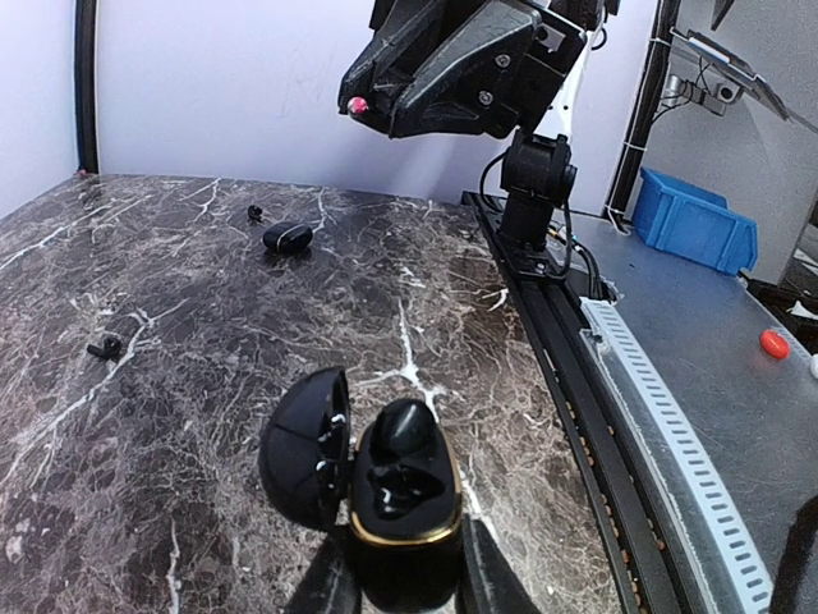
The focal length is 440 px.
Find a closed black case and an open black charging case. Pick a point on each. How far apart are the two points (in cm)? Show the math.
Closed black case: pixel (288, 236), depth: about 44.9 cm
Open black charging case: pixel (407, 480), depth: about 8.2 cm
Gap across the image: about 16.1 cm
Depth gap = 44.9 - 8.2 = 36.7 cm
Distance = sqrt(gap across the image^2 + depth gap^2) = sqrt(16.1^2 + 36.7^2) = 40.1 cm
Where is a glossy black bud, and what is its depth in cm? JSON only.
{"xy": [407, 429], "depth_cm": 9.4}
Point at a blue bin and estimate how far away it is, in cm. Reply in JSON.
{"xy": [697, 220], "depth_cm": 62.1}
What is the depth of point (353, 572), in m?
0.073
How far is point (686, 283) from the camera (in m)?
0.573
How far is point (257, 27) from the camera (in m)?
0.587
